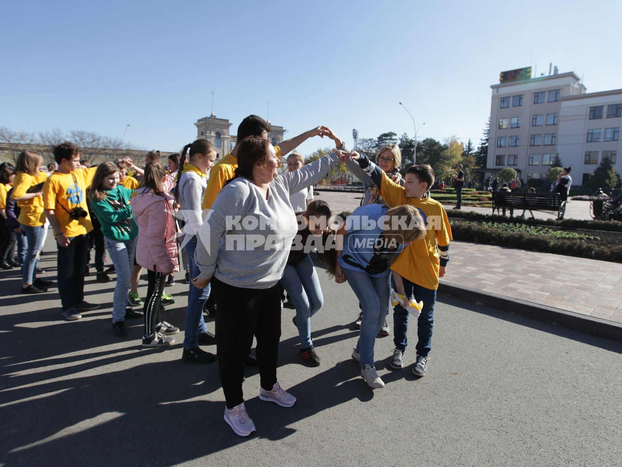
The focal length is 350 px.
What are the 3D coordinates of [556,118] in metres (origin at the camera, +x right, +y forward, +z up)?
(38.40, 56.58, 17.94)

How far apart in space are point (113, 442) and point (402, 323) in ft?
7.99

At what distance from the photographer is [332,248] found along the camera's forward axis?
336cm

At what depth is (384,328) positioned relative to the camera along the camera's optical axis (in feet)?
13.3

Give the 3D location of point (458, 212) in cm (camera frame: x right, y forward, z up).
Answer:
(526, 1284, 76)

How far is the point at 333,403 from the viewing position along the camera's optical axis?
2.75 m

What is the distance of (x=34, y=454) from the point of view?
2.12 meters

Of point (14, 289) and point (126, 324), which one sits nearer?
point (126, 324)

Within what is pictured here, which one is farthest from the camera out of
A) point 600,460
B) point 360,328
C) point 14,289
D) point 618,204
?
point 618,204

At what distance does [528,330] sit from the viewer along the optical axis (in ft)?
13.6

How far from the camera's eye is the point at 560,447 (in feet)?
7.59

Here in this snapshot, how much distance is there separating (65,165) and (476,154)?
259 ft

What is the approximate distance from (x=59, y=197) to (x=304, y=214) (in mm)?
3041

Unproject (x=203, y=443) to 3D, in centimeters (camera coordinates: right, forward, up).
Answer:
(-70, 227, -135)

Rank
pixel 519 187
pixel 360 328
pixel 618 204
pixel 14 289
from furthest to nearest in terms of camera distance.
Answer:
1. pixel 519 187
2. pixel 618 204
3. pixel 14 289
4. pixel 360 328

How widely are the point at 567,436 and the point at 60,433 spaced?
11.1ft

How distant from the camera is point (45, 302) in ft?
15.7

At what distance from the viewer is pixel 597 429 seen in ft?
8.12

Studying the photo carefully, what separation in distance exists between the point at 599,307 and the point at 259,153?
15.2 ft

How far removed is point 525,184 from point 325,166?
60.2 meters

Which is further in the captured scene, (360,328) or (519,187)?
(519,187)

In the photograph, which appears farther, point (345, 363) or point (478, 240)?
point (478, 240)

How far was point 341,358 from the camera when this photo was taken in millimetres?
3479
